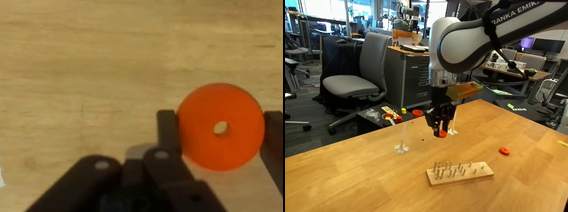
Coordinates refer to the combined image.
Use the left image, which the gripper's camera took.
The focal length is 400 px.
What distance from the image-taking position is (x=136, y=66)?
24.0 centimetres

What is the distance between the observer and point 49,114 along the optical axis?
0.248m

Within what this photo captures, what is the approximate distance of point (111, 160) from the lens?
0.122m

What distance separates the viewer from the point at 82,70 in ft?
0.791

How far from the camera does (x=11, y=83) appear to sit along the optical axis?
0.244 metres

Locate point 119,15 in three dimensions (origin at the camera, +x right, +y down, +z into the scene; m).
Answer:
(-0.013, -0.053, 0.234)

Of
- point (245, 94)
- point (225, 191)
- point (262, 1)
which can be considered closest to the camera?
point (245, 94)

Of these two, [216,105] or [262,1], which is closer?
[216,105]

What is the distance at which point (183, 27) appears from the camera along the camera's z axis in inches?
9.22

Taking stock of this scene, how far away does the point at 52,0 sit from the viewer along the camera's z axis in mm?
233

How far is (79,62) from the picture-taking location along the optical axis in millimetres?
240

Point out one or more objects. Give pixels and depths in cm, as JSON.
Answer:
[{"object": "disc", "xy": [221, 151], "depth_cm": 16.5}]

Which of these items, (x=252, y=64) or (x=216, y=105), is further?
(x=252, y=64)

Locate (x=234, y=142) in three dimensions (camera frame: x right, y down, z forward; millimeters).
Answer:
(38, 15, 164)

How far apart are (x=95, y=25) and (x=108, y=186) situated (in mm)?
142

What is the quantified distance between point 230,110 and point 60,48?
0.120 m

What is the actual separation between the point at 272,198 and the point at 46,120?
5.90 inches

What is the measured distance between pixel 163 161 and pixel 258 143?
0.058m
